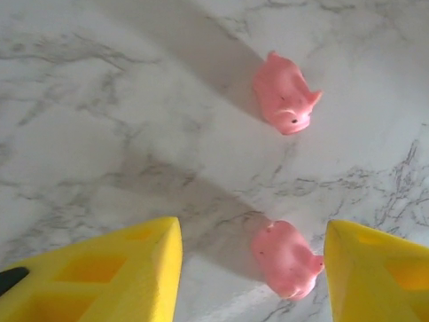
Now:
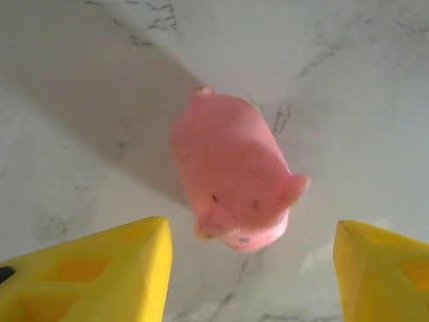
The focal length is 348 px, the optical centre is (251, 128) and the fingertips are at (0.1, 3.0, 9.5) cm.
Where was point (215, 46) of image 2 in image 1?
[266, 41]
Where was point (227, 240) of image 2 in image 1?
[284, 124]
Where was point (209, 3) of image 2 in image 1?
[262, 20]
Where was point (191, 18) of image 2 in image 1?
[254, 27]
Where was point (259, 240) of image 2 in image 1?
[300, 122]
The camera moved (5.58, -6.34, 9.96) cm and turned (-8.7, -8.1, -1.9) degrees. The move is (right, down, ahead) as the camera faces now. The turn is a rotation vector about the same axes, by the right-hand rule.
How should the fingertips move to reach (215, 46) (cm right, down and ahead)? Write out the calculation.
In image 1: (266, 41)
Lens distortion: small
Without the rotation = (266, 41) rotated by (8.7, 8.1, 1.9) degrees = (322, -19)
Parallax in x = 322 - 215 = 107 px
Pixels from centre = 322 - 251 = 71 px
Depth = (focal length * move right - pixels from centre * move ahead) / parallax = (348 * 5.58 - 71 * 9.96) / 107 = (1941.84 - 707.16) / 107 = 1234.68 / 107 = 11.5 cm
Right of the camera = (x - centre x) * depth / focal length = (215 - 251) * 11.5 / 348 = -1.2 cm
Down from the camera = (y - centre y) * depth / focal length = (46 - 128) * 11.5 / 348 = -2.7 cm
Offset = (right, down, depth) - fingertips = (-1.2, -2.7, 11.5) - (0.1, 3.0, 9.5) = (-1.3, -5.7, 2.0) cm
Between the fingers? no
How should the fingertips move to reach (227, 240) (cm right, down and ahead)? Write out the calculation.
In image 1: (284, 124)
Lens distortion: small
Without the rotation = (284, 124) rotated by (8.7, 8.1, 1.9) degrees = (337, 72)
Parallax in y = 72 - 240 = -168 px
Pixels from centre = 72 - 128 = -56 px
Depth = (focal length * move down - pixels from centre * move ahead) / parallax = (348 * (-6.34) - (-56) * 9.96) / (-168) = (-2206.32 - (-557.76)) / (-168) = -1648.56 / (-168) = 9.8 cm
Right of the camera = (x - centre x) * depth / focal length = (227 - 251) * 9.8 / 348 = -0.7 cm
Down from the camera = (y - centre y) * depth / focal length = (240 - 128) * 9.8 / 348 = 3.2 cm
Offset = (right, down, depth) - fingertips = (-0.7, 3.2, 9.8) - (0.1, 3.0, 9.5) = (-0.8, 0.2, 0.3) cm
Between the fingers? yes
